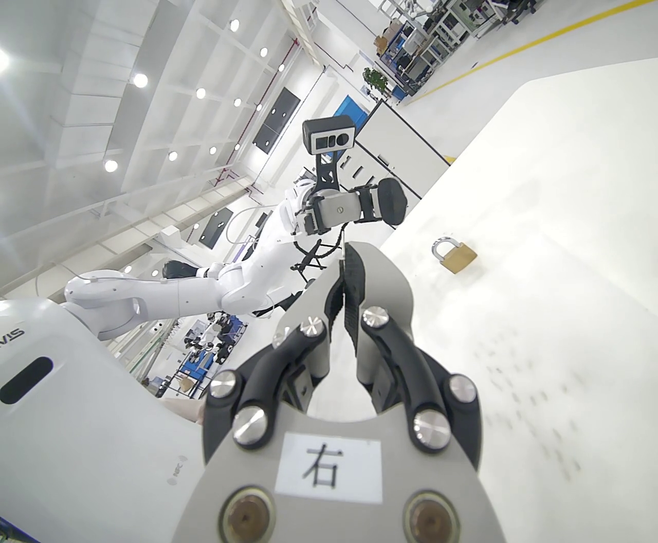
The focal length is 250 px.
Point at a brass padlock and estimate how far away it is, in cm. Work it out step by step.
Location: (460, 255)
Edge pixels: (441, 263), (462, 242)
Apparent size = √((462 - 441)² + (263 - 242)²) = 30 px
Actual size ≈ 4.2 cm
Distance from the camera = focal length · actual size / apparent size = 250 · 4.2 / 30 = 35.0 cm
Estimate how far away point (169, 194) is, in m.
5.353
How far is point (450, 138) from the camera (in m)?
2.682
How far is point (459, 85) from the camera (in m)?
3.479
